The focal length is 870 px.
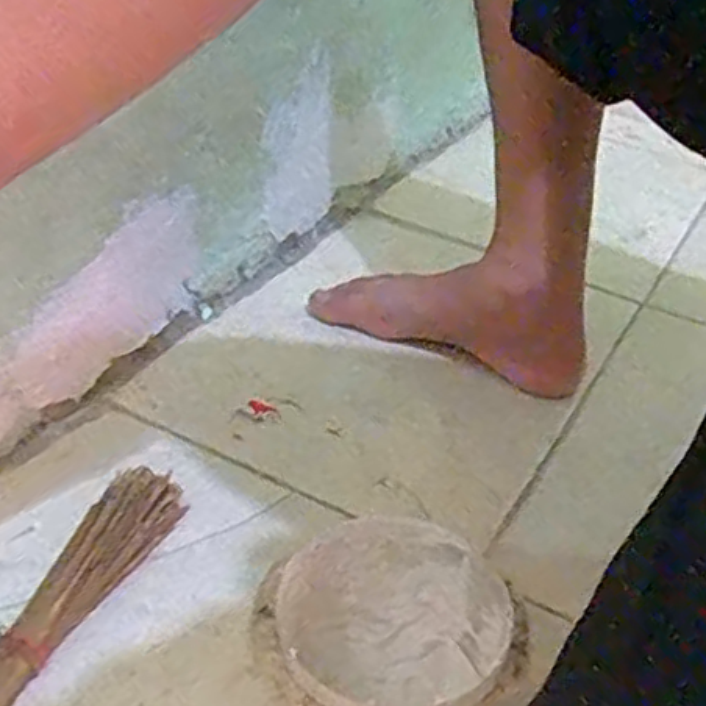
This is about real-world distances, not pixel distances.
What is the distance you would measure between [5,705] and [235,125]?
478mm

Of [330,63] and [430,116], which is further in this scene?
[430,116]

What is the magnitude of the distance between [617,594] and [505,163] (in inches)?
15.80

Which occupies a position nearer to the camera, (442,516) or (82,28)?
(82,28)

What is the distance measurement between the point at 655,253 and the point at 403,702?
673 millimetres

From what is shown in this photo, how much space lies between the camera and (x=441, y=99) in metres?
1.060

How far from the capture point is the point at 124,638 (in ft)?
1.682

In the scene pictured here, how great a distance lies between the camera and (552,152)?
2.112 feet

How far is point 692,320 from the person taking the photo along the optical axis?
815 mm

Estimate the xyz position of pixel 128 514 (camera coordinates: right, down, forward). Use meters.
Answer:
(-0.139, 0.101, 0.553)

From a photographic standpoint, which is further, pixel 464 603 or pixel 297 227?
pixel 297 227

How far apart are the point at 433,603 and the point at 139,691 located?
0.169m

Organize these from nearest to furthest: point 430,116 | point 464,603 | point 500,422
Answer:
point 464,603 → point 500,422 → point 430,116

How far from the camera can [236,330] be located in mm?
758

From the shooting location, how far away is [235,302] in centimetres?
79.9

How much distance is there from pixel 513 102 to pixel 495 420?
0.243 m

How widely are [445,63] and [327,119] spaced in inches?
10.06

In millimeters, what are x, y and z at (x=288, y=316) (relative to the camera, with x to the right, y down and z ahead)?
(-57, -33, 783)

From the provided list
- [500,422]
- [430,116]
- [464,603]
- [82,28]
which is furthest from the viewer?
[430,116]

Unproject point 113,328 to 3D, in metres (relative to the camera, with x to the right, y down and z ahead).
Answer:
(-0.185, -0.019, 0.690)

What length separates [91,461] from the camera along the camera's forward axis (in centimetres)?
62.6

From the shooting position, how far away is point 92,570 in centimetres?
52.4

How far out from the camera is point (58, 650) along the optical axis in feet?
1.634
